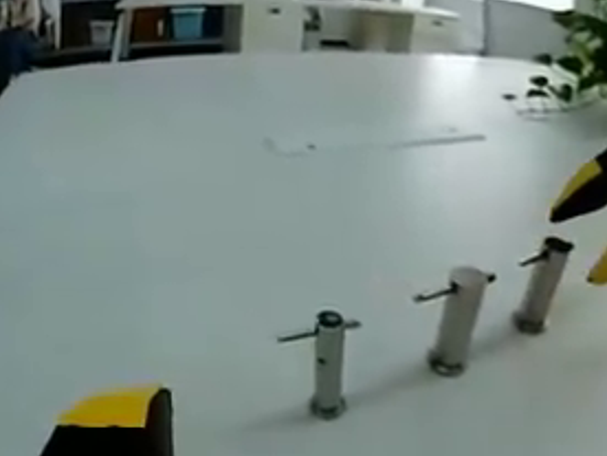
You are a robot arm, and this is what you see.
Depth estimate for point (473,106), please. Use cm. 74.7 cm
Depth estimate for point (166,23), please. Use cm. 441.0 cm
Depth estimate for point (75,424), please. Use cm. 8.5 cm
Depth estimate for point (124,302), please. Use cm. 29.6 cm
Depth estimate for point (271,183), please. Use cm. 45.5 cm
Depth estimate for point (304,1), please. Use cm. 285.3 cm
